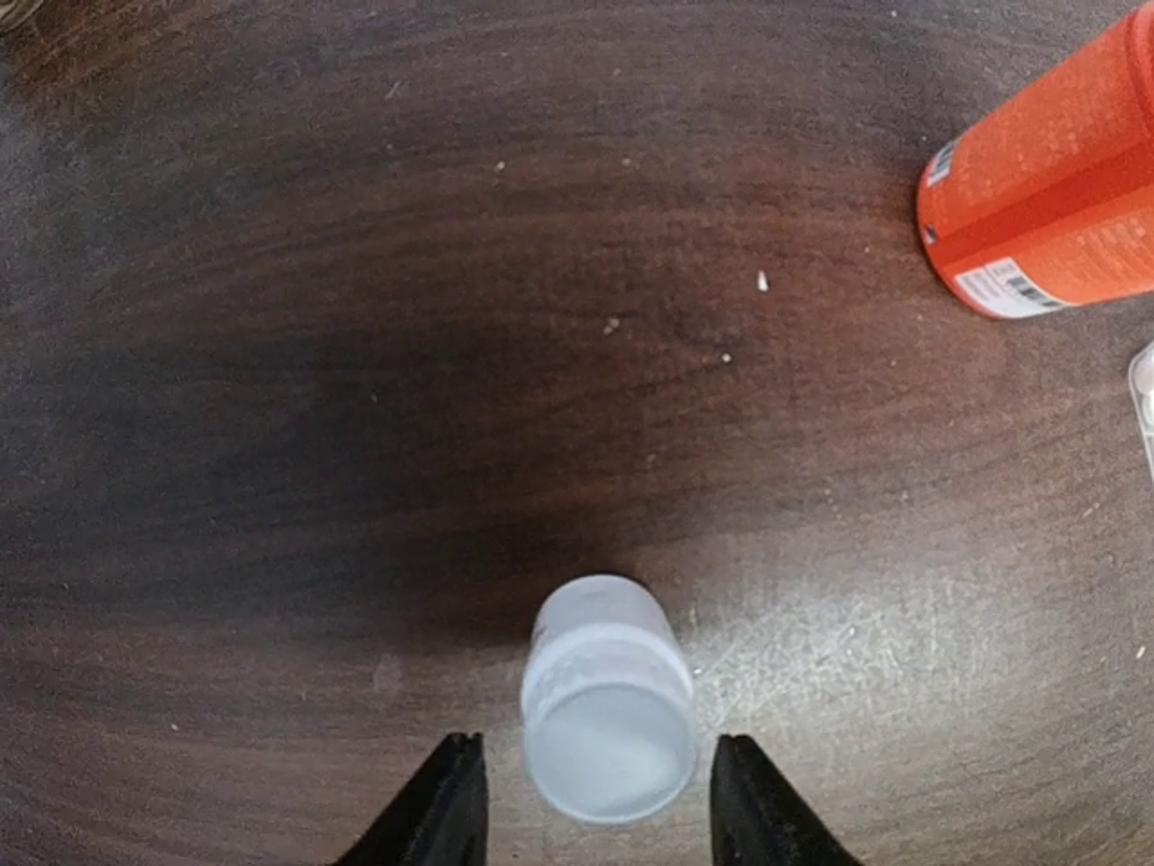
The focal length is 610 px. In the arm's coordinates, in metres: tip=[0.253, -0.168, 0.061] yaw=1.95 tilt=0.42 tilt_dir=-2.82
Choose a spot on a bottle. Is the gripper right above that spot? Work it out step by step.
Bottle: pixel (1035, 202)
Going straight down, the gripper lands at: (600, 765)
Gap right in the image ≈ 0.090 m
Gap up in the image ≈ 0.103 m
Image right, in the arm's axes = (cos(yaw), sin(yaw)) = (cos(1.95), sin(1.95)) = (-0.370, 0.929)
Image up, in the arm's axes = (-sin(yaw), cos(yaw)) = (-0.929, -0.370)
Move = gap right · image right + gap up · image up = 0.090 · (-0.370, 0.929) + 0.103 · (-0.929, -0.370) = (-0.129, 0.046) m
New position = tip + move = (0.253, -0.168) + (-0.129, 0.046) = (0.124, -0.122) m
Length of the move = √((-0.129)² + 0.046²) = 0.137 m
Lined up (within 0.02 m)? 0.137 ≥ 0.02, so no
